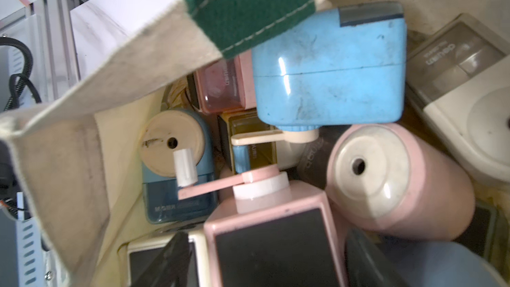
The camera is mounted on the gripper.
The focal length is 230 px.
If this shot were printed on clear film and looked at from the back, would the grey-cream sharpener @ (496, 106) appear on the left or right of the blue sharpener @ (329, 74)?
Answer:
left
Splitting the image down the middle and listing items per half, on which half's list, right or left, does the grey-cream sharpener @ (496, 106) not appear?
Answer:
left
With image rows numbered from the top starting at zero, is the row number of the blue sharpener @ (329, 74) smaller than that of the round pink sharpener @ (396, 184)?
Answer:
yes
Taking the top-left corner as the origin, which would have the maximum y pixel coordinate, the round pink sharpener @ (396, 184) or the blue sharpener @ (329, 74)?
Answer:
the round pink sharpener
